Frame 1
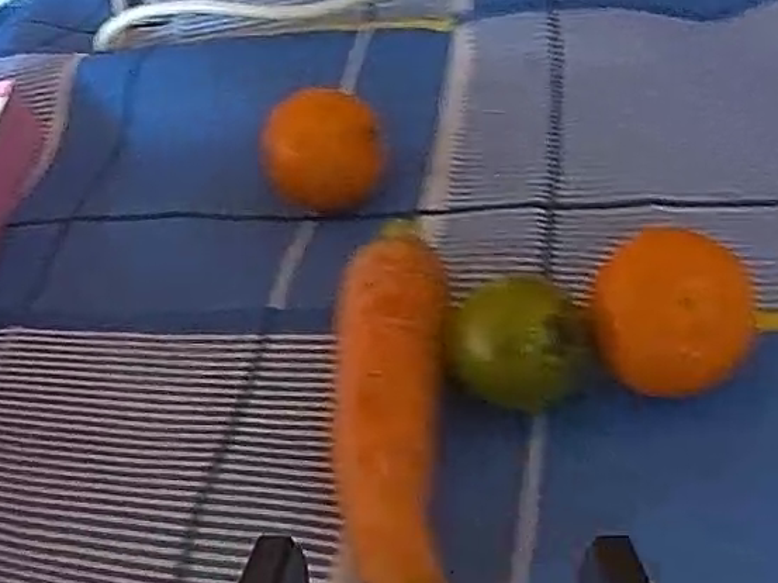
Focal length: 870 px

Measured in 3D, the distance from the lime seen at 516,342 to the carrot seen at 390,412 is 0.03 m.
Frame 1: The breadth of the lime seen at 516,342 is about 0.03 m.
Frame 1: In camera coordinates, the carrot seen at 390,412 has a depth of 0.19 m.
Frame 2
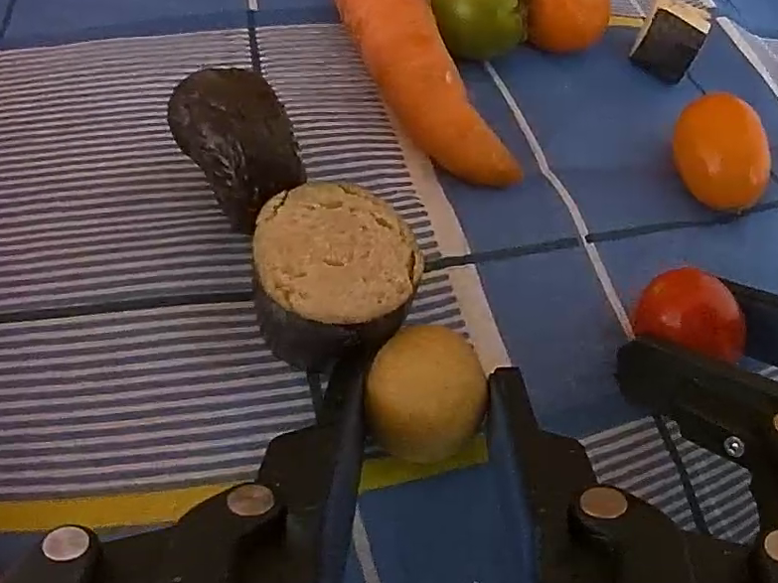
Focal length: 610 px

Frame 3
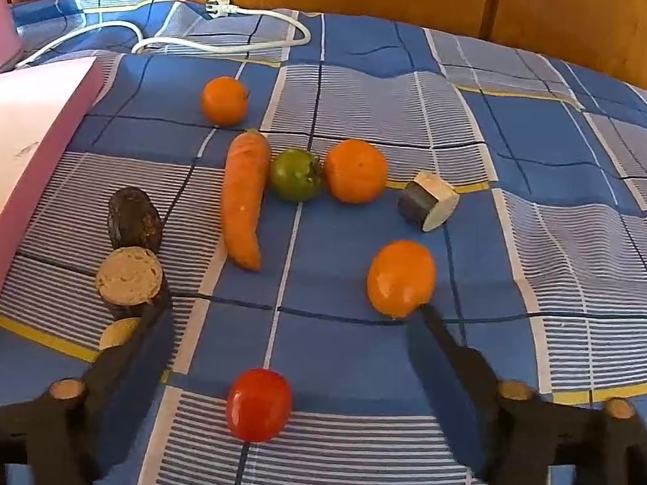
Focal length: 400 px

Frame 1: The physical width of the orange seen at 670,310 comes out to 0.04 m.
